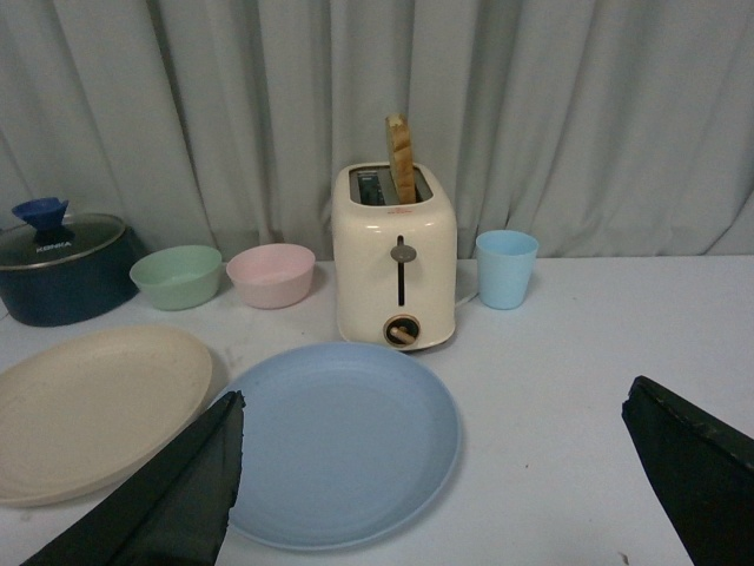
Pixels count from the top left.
How far does the light blue plate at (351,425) sit from the gripper fingertips?

~13.8 in.

